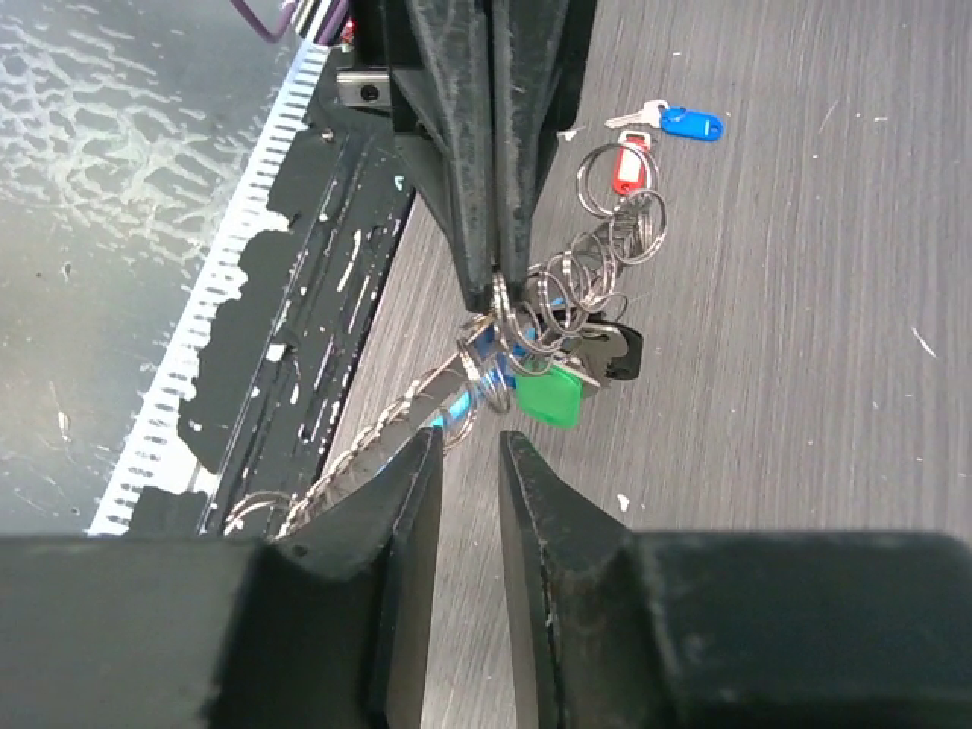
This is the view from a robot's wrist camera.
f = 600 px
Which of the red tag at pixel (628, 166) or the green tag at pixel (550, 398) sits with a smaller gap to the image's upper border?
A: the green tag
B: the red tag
B
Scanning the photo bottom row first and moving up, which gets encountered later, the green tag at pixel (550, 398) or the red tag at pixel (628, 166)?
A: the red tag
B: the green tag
A
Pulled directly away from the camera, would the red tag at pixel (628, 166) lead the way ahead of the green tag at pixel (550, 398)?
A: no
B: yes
B
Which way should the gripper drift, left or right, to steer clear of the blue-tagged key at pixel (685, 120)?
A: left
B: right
A
